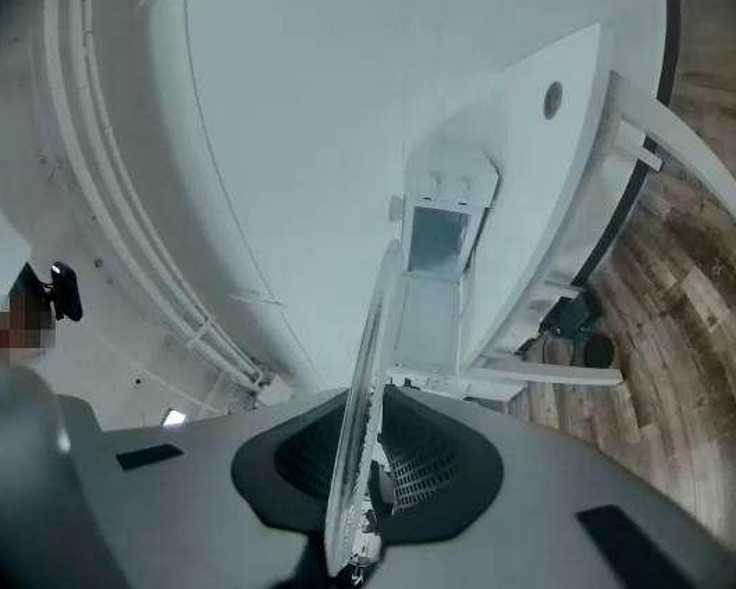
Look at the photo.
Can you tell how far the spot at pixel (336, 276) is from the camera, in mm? It's 1426mm away.
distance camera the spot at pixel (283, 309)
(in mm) That's 1927mm.
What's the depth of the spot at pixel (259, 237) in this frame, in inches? The depth is 52.9in.
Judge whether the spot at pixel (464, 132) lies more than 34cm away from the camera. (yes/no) yes
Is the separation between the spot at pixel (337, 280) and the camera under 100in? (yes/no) yes
